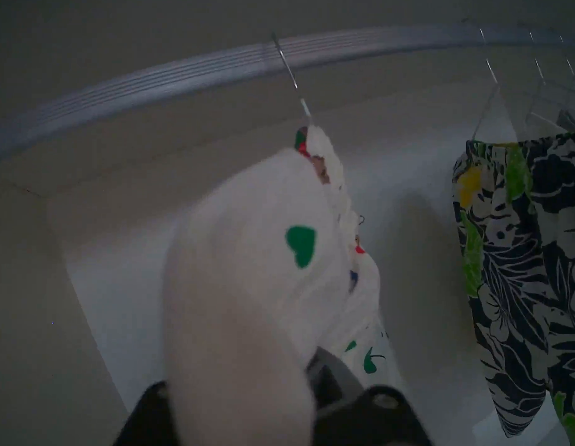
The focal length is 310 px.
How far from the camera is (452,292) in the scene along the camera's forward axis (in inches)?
22.98

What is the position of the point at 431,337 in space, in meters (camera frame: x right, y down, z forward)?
(0.282, 0.220, 0.562)

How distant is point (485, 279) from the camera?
0.406m

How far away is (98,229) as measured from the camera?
16.67 inches

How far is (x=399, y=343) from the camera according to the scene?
0.537 metres

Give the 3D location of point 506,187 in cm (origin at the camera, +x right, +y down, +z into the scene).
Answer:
(26.2, -4.5, 34.6)

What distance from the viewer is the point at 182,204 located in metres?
0.461

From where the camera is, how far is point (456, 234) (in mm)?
597

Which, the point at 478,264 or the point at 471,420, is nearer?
the point at 478,264

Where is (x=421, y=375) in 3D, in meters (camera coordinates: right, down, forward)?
(0.262, 0.291, 0.549)

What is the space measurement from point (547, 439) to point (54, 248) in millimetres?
1241

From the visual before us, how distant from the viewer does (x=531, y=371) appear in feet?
1.137

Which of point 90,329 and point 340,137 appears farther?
point 340,137

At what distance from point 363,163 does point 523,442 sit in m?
0.855

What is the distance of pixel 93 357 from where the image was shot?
38.0 centimetres

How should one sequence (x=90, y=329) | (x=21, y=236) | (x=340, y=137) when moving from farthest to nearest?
(x=340, y=137)
(x=90, y=329)
(x=21, y=236)

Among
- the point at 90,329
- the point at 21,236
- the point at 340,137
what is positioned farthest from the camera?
the point at 340,137

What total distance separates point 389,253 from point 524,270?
23.7 cm

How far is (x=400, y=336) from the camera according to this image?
1.777 ft

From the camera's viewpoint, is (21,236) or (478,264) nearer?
(21,236)

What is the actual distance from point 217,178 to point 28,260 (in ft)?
0.917

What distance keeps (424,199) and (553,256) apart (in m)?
0.310

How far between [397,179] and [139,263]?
47.3cm
